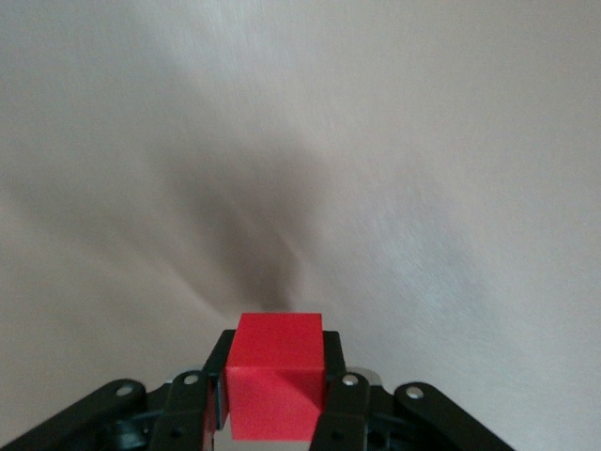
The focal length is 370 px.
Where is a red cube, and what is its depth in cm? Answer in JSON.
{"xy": [276, 362], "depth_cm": 12.7}
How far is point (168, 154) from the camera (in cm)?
16.1
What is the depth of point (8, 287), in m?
0.18
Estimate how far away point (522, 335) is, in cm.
20.0
